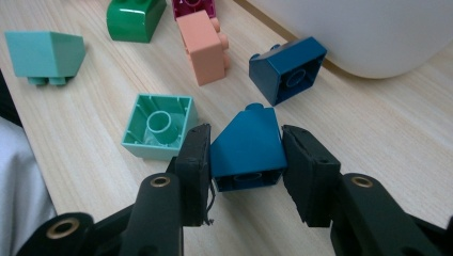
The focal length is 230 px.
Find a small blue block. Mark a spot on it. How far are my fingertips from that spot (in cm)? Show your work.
Where the fingertips would meet: pixel (244, 141), depth ≈ 11.2 cm
Small blue block: pixel (283, 69), depth ≈ 11.9 cm
Forward = object depth - fingertip depth = 11.9 - 11.2 = 0.7 cm
Right of the fingertips ≈ 2.1 cm
Down from the fingertips ≈ -3.6 cm
Distance = √(forward² + right² + down²) = √(0.7² + 2.1² + (-3.6)²) = 4.2 cm
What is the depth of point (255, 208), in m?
0.12
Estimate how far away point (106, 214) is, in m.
0.12
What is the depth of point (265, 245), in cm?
11.1
